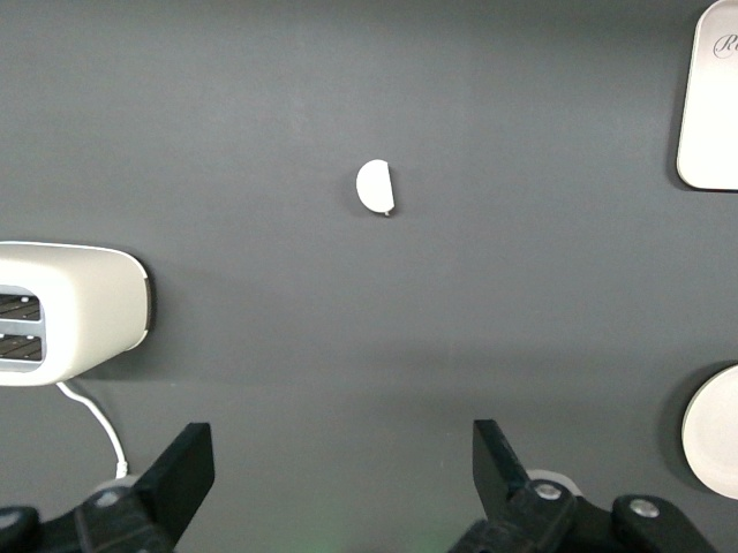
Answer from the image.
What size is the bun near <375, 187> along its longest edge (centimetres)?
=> 6.8 cm
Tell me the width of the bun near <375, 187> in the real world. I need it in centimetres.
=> 4.4 cm
